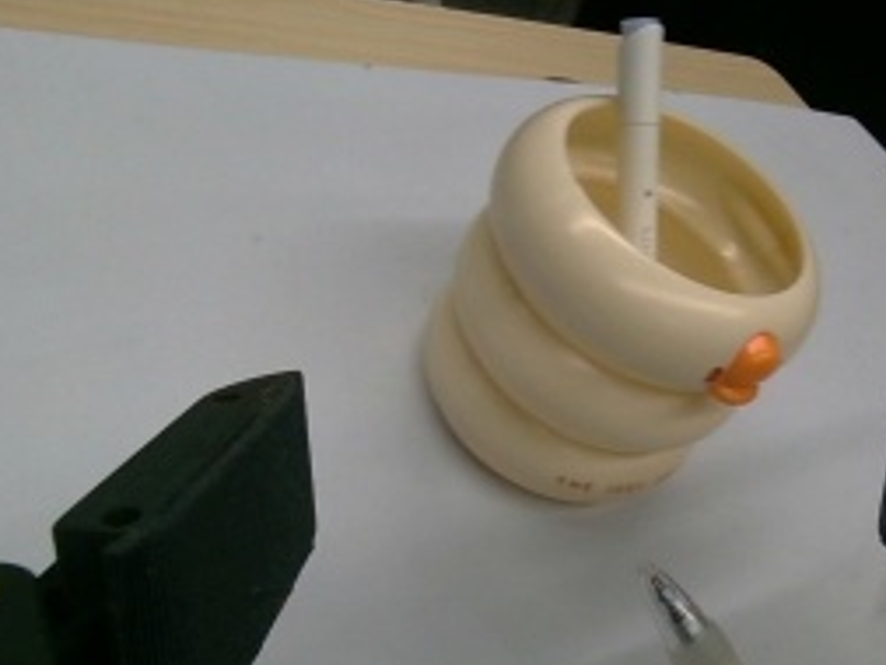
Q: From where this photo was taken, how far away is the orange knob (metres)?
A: 0.196 m
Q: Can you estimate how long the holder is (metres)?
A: 0.128 m
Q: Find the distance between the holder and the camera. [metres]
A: 0.189 m
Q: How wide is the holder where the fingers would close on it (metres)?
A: 0.090 m
